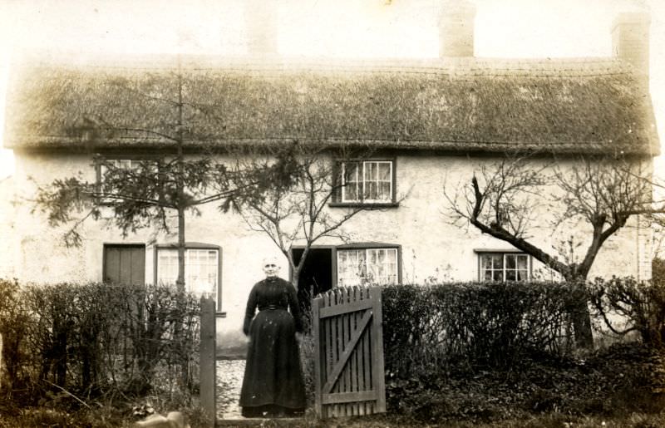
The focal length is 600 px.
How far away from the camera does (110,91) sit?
1311cm

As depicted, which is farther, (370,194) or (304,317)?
(370,194)

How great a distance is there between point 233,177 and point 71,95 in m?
6.42

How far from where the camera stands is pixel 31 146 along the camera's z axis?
40.3 feet

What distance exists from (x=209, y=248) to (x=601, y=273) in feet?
27.9

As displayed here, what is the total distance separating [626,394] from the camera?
7320mm

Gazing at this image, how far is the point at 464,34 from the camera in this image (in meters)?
15.7

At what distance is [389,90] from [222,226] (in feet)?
16.3

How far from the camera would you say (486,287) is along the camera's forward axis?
824cm

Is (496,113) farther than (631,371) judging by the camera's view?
Yes

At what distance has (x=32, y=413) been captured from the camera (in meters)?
6.71

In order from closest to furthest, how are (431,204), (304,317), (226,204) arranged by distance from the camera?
(226,204), (304,317), (431,204)

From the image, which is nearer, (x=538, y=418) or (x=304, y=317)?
(x=538, y=418)

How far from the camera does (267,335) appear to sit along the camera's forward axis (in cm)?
720

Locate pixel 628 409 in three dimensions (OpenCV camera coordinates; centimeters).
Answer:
(350, 231, 713)

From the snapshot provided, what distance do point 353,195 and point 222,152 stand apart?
2.96m

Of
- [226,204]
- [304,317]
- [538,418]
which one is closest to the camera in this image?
[538,418]

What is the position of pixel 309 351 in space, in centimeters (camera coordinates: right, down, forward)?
(-32, 195, 854)

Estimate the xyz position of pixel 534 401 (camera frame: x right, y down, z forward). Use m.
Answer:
(2.44, 2.27, 7.31)

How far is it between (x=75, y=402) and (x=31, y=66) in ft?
29.3

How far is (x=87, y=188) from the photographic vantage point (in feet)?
27.4

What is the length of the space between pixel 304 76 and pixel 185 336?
8.28 meters

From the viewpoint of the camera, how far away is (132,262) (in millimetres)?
12656
